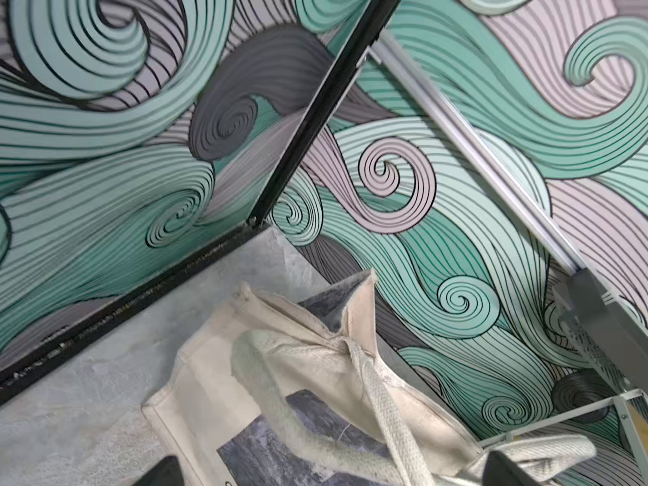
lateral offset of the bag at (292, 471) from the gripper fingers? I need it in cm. 3.8 centimeters to the left
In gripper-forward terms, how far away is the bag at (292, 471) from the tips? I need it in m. 0.140 meters
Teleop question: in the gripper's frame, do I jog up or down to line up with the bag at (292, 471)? down
